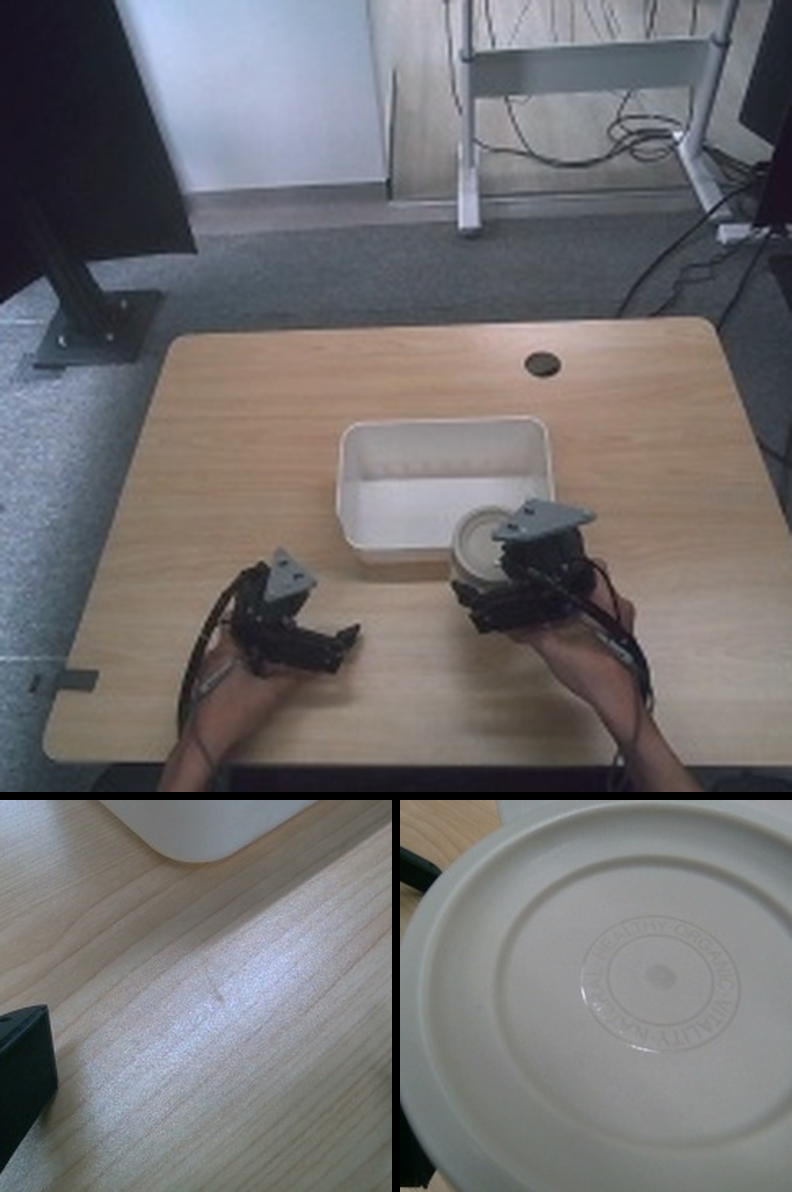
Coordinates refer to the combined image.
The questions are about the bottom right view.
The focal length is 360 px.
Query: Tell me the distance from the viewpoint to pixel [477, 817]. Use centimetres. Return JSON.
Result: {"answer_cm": 32.6}
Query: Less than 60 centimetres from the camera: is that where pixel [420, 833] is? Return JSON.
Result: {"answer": true}
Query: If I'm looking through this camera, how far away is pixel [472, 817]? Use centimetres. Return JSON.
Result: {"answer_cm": 32.7}
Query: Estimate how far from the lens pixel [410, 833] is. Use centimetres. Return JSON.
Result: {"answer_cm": 31.6}
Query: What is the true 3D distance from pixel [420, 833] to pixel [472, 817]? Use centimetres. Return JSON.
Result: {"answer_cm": 4.8}
